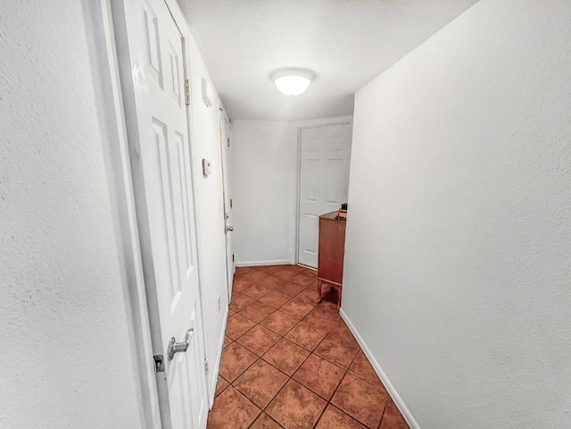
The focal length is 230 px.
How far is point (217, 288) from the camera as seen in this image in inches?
67.8

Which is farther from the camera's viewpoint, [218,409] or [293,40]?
[218,409]

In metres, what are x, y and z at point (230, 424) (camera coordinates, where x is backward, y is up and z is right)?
(-1.30, -1.19, -0.31)

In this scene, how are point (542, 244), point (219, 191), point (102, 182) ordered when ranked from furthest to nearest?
point (219, 191)
point (542, 244)
point (102, 182)

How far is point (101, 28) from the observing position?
0.45 meters

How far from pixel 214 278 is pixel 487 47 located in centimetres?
182

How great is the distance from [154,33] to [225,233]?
173cm

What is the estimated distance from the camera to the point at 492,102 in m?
0.84

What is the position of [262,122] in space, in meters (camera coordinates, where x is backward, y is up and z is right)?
(-2.99, 1.20, -0.30)

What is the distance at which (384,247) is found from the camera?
1.55m

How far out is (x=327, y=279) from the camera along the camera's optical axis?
2.41 m

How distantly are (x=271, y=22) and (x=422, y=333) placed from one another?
1677 millimetres

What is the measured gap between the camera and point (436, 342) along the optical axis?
3.66 feet

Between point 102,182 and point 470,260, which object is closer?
point 102,182

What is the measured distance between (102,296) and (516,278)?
3.91 ft

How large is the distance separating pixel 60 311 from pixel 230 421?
1.41 m

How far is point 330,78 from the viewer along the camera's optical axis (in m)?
1.61

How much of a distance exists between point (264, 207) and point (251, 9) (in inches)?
96.4

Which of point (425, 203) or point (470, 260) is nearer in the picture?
point (470, 260)

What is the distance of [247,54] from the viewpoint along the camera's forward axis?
4.17ft

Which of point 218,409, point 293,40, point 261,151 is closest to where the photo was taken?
point 293,40

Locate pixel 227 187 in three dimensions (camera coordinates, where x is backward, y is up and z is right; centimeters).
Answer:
(-251, 30, -64)

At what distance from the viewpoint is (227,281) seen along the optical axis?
7.61ft
